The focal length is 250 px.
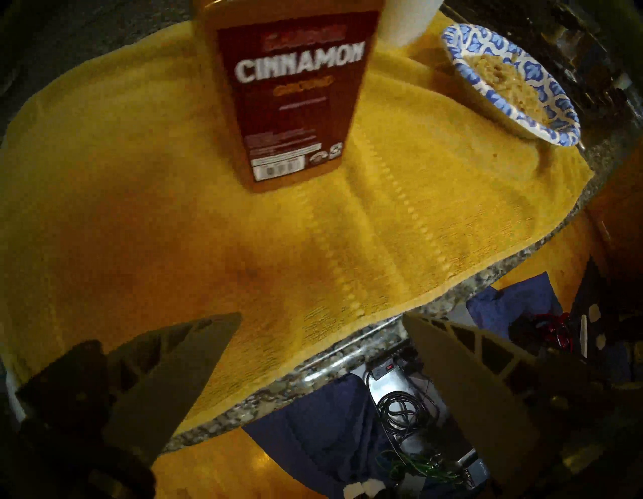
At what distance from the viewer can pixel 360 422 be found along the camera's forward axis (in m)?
0.85

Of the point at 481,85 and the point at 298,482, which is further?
the point at 298,482

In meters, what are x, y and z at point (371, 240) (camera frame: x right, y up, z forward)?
(0.036, 0.007, 0.171)

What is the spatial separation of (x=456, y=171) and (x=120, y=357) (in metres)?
0.24

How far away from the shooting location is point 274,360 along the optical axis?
14.1 centimetres

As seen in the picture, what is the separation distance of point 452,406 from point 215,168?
194 millimetres

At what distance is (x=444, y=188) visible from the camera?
19.1 cm

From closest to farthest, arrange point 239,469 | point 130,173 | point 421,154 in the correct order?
1. point 130,173
2. point 421,154
3. point 239,469

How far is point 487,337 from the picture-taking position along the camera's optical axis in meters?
0.07

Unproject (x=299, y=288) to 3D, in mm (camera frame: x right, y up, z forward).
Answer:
(-14, -25, 156)

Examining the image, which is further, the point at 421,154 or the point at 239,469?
the point at 239,469

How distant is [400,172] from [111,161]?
233 mm

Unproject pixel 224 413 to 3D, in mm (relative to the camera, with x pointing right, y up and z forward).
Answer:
(-59, -100, 136)

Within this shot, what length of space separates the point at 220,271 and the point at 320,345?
0.259 feet

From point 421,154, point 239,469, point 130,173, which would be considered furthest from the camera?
point 239,469

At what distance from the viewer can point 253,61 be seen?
81mm

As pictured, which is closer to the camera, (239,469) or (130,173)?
(130,173)

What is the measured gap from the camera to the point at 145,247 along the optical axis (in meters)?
0.15

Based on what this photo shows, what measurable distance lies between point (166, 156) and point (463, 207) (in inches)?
9.33

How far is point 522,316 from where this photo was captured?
1051 mm

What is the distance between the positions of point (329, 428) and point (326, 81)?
3.469ft

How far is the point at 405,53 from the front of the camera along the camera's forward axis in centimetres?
24.4

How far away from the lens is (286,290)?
6.09 inches
